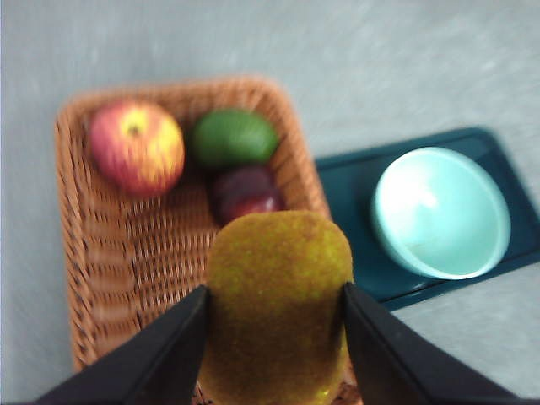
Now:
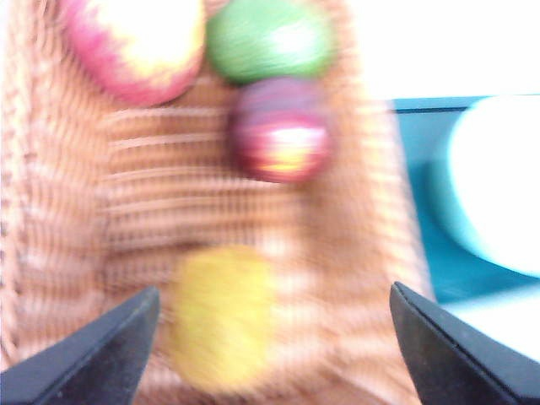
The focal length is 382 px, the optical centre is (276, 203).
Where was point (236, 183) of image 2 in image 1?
hidden
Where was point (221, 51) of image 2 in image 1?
[199, 153]
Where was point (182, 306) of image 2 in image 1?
hidden
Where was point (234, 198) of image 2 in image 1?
hidden
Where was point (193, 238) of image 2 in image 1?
[195, 283]
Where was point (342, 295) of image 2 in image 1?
hidden
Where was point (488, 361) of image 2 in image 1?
on the gripper
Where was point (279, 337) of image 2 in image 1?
hidden
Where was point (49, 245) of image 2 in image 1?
[104, 304]
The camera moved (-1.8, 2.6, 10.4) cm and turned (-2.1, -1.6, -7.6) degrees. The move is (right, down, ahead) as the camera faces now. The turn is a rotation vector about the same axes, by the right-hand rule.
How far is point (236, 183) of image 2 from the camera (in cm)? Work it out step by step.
Match in image 1: hidden, so can't triangulate
Estimated depth ≈ 24.5 cm
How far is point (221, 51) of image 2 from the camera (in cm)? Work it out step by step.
Match in image 1: (199, 153)
Lens distortion: small
Corrected for the turn = (199, 153) rotated by (2.1, 1.6, 7.6) degrees = (218, 130)
Shift in y = 130 − 51 = 79 px
Pixels from centre = 130 − 203 = -73 px
Depth = (focal length × move down − pixels from centre × move ahead) / shift = (382 × 2.6 − (-73) × 10.4) / 79 = (993.2 − (-759.2)) / 79 = 1752.4 / 79 = 22.2 cm
